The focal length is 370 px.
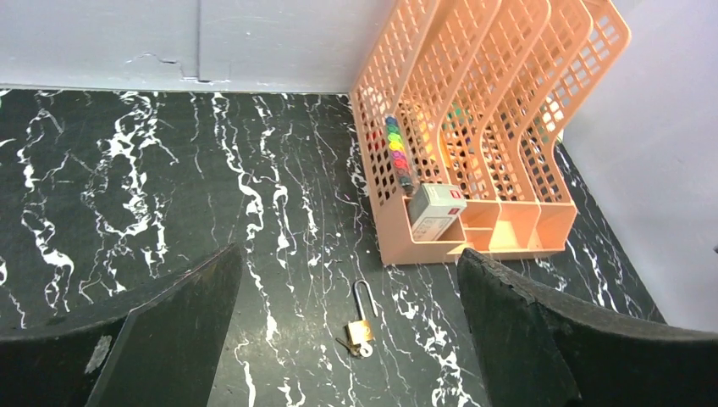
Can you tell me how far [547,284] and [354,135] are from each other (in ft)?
1.362

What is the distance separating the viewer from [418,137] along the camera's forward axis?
59.3 cm

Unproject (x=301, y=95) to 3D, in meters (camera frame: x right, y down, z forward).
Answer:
(-0.085, -0.187, 0.613)

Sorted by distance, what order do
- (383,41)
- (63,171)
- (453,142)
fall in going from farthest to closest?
(453,142)
(383,41)
(63,171)

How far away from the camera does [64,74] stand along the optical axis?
47.0 cm

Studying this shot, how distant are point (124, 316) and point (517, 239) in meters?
0.616

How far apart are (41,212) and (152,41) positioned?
249 millimetres

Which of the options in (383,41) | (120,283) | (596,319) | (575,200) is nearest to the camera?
(596,319)

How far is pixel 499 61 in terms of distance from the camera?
541 millimetres

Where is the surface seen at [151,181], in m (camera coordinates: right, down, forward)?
(-0.253, -0.032, 0.460)

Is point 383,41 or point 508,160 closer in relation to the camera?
point 383,41

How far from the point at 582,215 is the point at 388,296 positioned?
0.487 metres

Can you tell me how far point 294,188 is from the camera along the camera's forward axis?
52.8 cm

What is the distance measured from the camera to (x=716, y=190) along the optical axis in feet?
2.063

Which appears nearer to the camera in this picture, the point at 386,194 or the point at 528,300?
the point at 528,300

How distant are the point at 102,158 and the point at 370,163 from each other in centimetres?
35.8

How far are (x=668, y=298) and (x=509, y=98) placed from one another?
0.499m

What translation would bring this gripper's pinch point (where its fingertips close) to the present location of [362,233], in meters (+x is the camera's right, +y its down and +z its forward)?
(0.018, 0.021, 0.386)

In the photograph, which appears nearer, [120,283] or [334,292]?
[120,283]

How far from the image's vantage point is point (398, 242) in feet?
1.597

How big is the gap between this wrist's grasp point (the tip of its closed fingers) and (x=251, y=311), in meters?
0.326

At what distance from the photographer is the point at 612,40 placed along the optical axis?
54.6cm

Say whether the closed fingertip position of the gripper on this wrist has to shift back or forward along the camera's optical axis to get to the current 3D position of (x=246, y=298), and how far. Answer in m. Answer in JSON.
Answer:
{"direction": "forward", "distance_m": 0.289}

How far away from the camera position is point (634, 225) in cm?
74.0

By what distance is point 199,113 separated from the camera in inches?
20.78

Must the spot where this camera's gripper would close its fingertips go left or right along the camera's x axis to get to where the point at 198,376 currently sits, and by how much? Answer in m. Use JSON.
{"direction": "left", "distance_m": 0.044}

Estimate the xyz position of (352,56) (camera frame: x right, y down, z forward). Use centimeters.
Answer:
(0.0, -24.4, 59.4)
